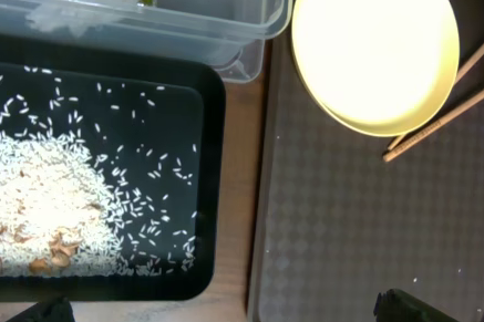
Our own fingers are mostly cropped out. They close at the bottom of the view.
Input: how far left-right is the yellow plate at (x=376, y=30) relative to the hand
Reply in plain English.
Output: To line the gripper up with the yellow plate at (x=376, y=30), it needs to move 6.1in right.
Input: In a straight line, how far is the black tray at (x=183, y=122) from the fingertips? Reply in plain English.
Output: The straight-line distance between the gripper tips and the black tray at (x=183, y=122) is 9.5in.
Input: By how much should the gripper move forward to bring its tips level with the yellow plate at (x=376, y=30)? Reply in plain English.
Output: In the gripper's forward direction, the gap from the tips to the yellow plate at (x=376, y=30) measures 12.8in.
